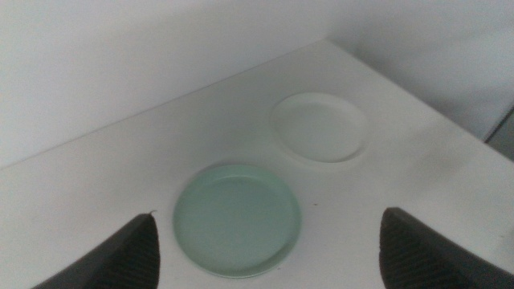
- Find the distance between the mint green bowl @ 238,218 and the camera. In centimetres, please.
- 54.6 centimetres
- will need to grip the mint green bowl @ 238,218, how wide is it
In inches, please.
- 7.2 inches
